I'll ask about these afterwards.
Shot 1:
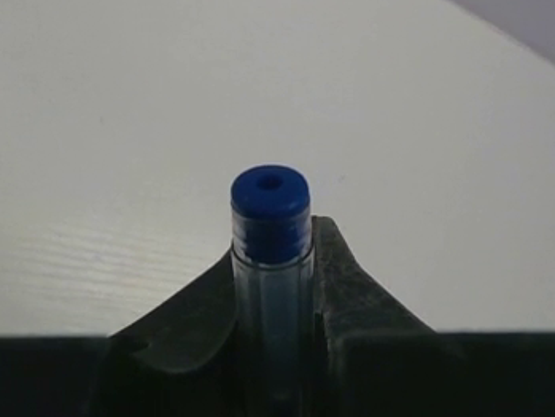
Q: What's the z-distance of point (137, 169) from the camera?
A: about 38.0 centimetres
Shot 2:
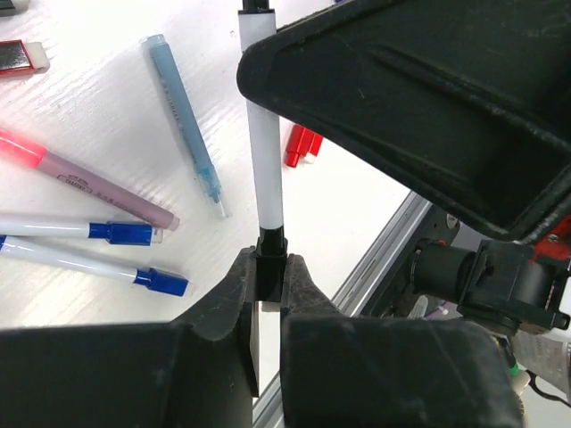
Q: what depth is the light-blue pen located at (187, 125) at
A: about 21.7 centimetres
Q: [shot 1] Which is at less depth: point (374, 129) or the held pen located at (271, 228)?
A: the held pen located at (271, 228)
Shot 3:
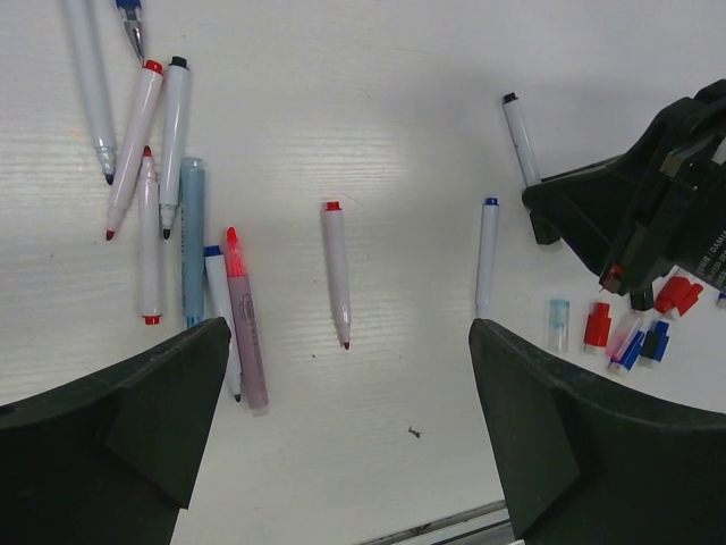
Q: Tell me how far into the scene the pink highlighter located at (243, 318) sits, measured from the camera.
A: about 24.0 centimetres
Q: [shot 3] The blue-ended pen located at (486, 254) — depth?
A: about 29.7 centimetres
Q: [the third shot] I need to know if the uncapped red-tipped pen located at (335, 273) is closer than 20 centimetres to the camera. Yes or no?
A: no
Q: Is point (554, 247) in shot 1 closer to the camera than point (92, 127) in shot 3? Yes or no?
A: no
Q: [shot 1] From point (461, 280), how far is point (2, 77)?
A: about 38.5 centimetres
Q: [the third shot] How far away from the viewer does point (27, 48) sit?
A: about 19.5 centimetres
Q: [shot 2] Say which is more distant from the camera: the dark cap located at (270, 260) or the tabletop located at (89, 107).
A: the tabletop
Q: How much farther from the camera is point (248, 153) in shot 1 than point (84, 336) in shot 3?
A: 20.5 centimetres
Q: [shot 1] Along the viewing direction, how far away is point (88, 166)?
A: about 36.5 centimetres
